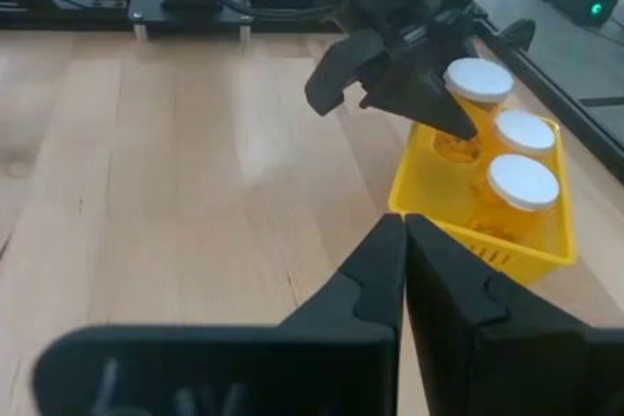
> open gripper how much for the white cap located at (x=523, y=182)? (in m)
approximately 0.044 metres
